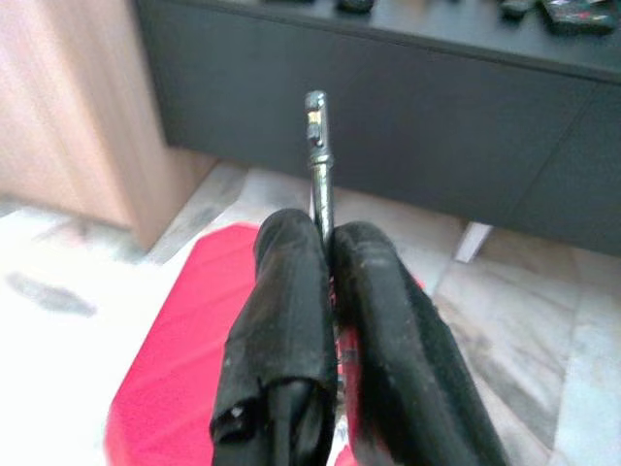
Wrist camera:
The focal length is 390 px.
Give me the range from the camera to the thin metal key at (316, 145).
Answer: 100 millimeters
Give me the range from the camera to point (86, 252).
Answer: 957 millimeters
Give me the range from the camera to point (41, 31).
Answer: 570 millimeters
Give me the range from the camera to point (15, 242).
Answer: 966 millimeters
